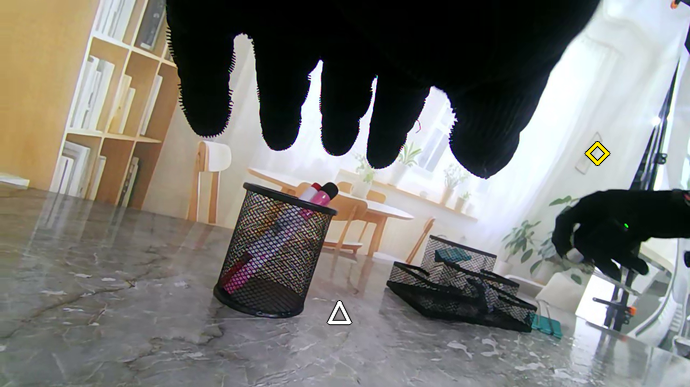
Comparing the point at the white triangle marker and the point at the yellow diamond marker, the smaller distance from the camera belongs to the point at the white triangle marker.
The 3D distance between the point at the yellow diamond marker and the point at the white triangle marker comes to 1112 millimeters.
